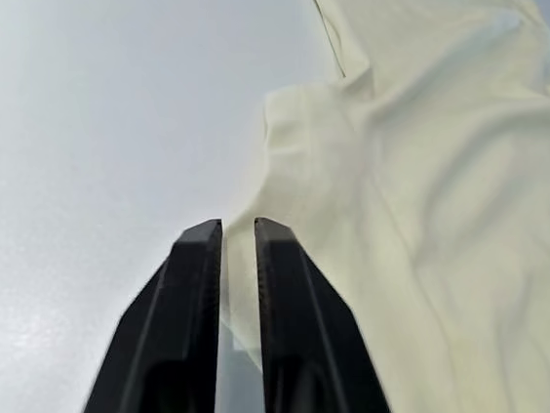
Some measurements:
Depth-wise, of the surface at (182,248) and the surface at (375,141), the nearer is the surface at (182,248).
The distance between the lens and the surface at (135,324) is 5.8cm.
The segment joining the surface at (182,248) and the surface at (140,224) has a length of 5.4cm.
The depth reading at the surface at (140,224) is 11.6cm.
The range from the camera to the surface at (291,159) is 14.6cm.
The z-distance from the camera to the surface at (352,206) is 15.1cm.
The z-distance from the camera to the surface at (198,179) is 13.4cm.
